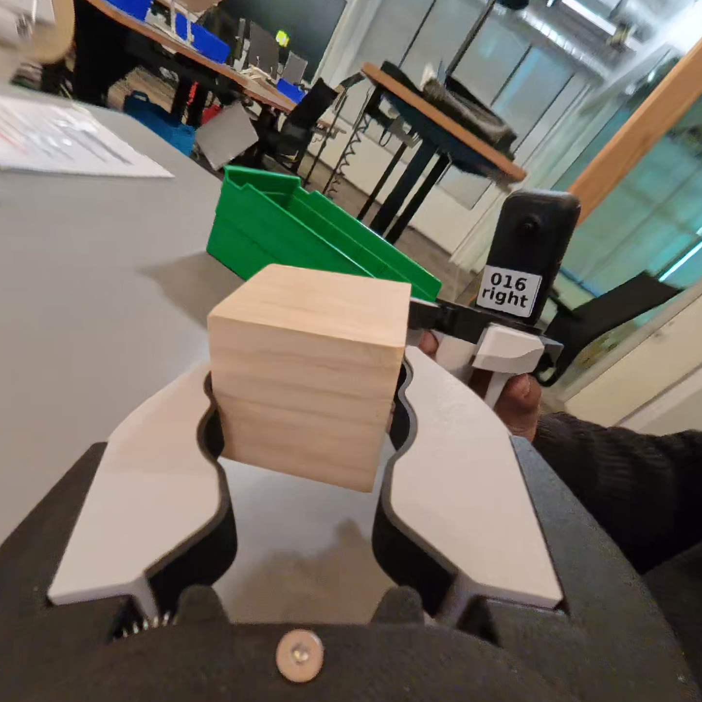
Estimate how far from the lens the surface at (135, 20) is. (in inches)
73 inches
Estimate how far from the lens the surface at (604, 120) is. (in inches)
212 inches
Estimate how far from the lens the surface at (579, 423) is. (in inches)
17 inches
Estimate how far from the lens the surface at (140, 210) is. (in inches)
19 inches
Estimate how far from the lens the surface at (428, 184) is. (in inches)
107 inches
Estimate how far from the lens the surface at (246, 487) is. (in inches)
10 inches
